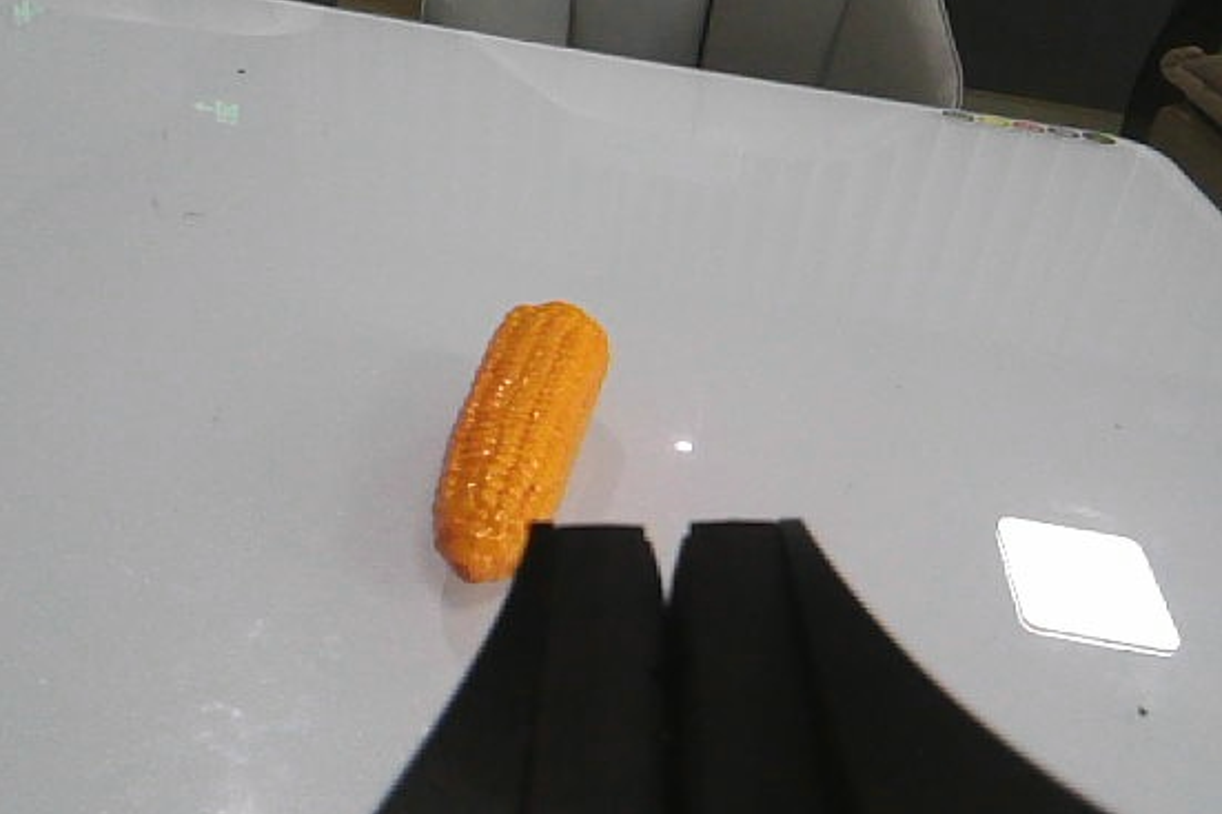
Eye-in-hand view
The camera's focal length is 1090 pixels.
Side to side, the width of the corn at (517, 438) is about 4.2 centimeters.
From the lens, the corn at (517, 438) is about 35.7 centimeters away.
